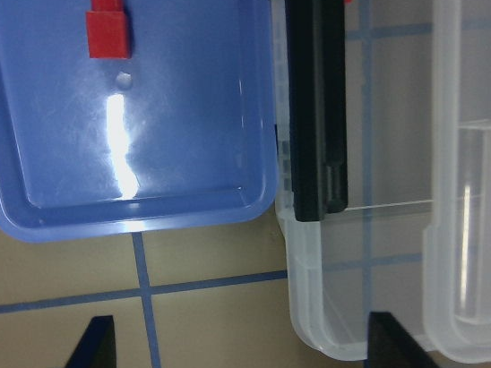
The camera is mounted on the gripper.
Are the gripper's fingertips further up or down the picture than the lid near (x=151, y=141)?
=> down
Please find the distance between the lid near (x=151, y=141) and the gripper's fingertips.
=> 10.2 inches
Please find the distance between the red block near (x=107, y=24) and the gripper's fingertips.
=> 10.7 inches
